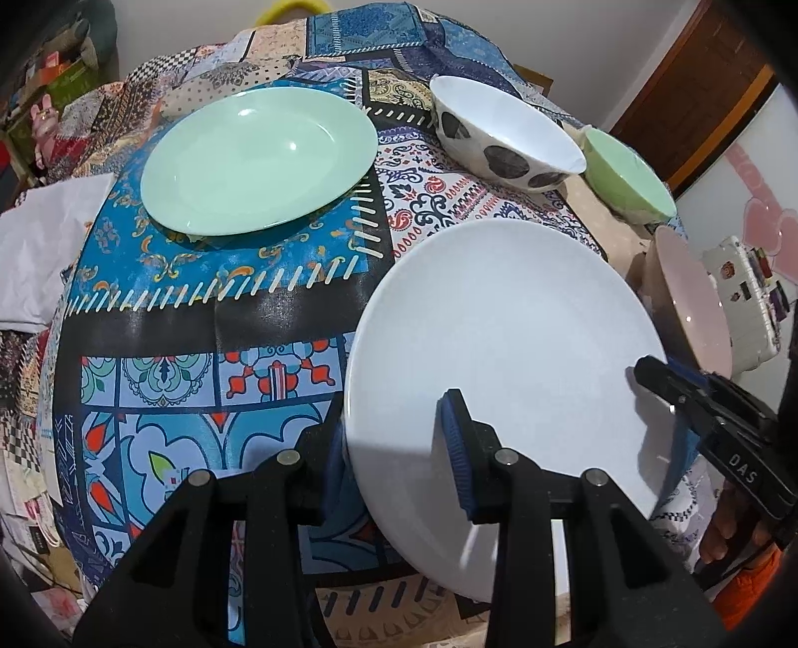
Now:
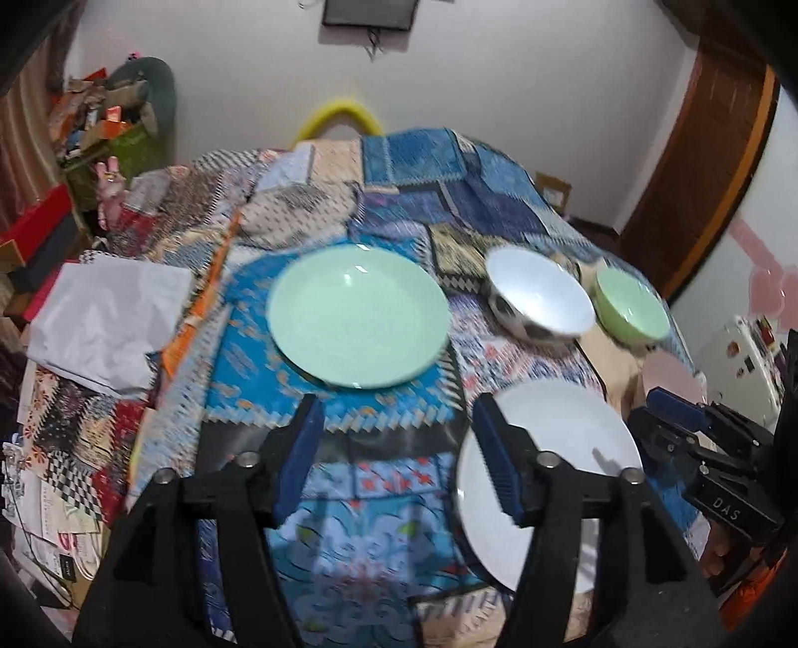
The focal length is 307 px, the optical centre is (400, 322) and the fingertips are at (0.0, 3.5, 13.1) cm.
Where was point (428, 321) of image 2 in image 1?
[343, 149]
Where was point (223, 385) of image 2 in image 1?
[85, 268]
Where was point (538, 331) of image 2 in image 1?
[507, 161]
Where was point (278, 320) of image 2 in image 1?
[152, 178]
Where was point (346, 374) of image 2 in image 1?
[218, 222]
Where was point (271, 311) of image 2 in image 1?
[145, 169]
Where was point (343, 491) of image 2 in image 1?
[204, 397]
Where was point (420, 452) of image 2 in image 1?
[315, 330]
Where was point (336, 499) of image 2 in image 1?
[195, 410]
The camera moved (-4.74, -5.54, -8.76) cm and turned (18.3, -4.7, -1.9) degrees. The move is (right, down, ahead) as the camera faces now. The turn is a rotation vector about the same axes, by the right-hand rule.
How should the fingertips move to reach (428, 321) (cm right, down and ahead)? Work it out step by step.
Match in image 1: (343, 149)
Lens distortion: too large to triangulate
Estimated depth ≈ 31.5 cm
Right of the camera = (x - centre x) * depth / focal length = (428 - 400) * 31.5 / 307 = 2.9 cm
Down from the camera = (y - centre y) * depth / focal length = (321 - 322) * 31.5 / 307 = -0.1 cm
Offset = (right, down, depth) - fingertips = (2.9, -0.1, 31.5) - (0.0, 3.5, 13.1) = (2.9, -3.6, 18.4) cm
Between the fingers? no
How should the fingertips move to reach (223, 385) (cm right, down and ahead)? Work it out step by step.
Match in image 1: (85, 268)
Lens distortion: too large to triangulate
Estimated depth ≈ 23.1 cm
Right of the camera ≈ -15.3 cm
Down from the camera ≈ 5.5 cm
Offset = (right, down, depth) - fingertips = (-15.3, 5.5, 23.1) - (0.0, 3.5, 13.1) = (-15.3, 2.0, 10.0) cm
Between the fingers? no
